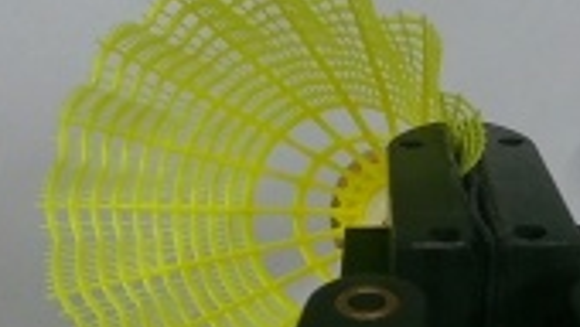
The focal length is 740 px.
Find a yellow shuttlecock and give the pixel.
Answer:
(230, 216)

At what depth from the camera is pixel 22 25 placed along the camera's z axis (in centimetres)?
22.6

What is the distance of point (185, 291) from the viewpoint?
0.167 meters

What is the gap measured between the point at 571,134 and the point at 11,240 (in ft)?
0.523

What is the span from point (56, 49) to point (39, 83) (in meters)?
0.011

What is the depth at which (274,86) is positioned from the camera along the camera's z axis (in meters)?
0.171

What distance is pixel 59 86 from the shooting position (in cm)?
22.0

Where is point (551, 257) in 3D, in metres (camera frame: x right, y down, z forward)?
(0.031, 0.011, 0.083)

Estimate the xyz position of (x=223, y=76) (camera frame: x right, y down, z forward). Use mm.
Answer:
(-14, -19, 168)

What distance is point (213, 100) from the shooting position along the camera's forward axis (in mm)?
168

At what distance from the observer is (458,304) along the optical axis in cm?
8.5

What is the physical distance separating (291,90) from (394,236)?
8.8 cm

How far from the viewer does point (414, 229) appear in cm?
8.9

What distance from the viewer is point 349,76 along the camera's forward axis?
0.170 meters
